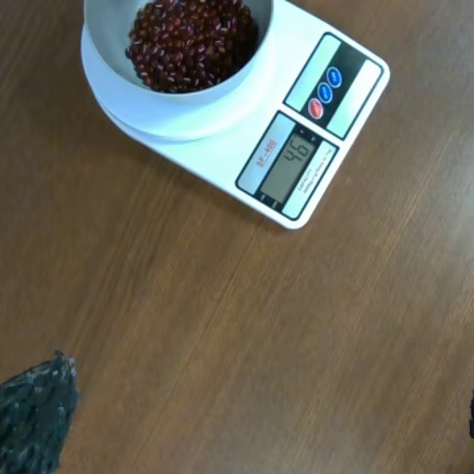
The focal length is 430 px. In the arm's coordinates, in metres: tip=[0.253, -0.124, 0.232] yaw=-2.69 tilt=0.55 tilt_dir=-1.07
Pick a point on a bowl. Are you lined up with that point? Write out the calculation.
Bowl: pixel (100, 21)
Where the gripper would land: (288, 308)
Offset right in the picture ≈ -0.126 m
Offset up in the picture ≈ 0.192 m
Picture right, in the arm's axes = (cos(yaw), sin(yaw)) = (cos(-2.69), sin(-2.69)) = (-0.900, -0.436)
Picture up, in the arm's axes = (-sin(yaw), cos(yaw)) = (0.436, -0.900)
Move = offset right · picture right + offset up · picture up = -0.126 · (-0.900, -0.436) + 0.192 · (0.436, -0.900) = (0.197, -0.118) m
Goal = tip + move = (0.253, -0.124) + (0.197, -0.118) = (0.450, -0.242) m
Distance to move = √(0.197² + (-0.118)²) = 0.230 m
Lined up (within 0.02 m)? 0.230 ≥ 0.02, so no
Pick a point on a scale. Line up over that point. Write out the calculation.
Scale: pixel (261, 142)
Where the gripper would land: (288, 308)
Offset right in the picture ≈ -0.021 m
Offset up in the picture ≈ 0.126 m
Picture right, in the arm's axes = (cos(yaw), sin(yaw)) = (cos(-2.69), sin(-2.69)) = (-0.900, -0.436)
Picture up, in the arm's axes = (-sin(yaw), cos(yaw)) = (0.436, -0.900)
Move = offset right · picture right + offset up · picture up = -0.021 · (-0.900, -0.436) + 0.126 · (0.436, -0.900) = (0.074, -0.104) m
Goal = tip + move = (0.253, -0.124) + (0.074, -0.104) = (0.327, -0.228) m
Distance to move = √(0.074² + (-0.104)²) = 0.128 m
Lined up to begin with (within 0.02 m)? 0.128 ≥ 0.02, so no
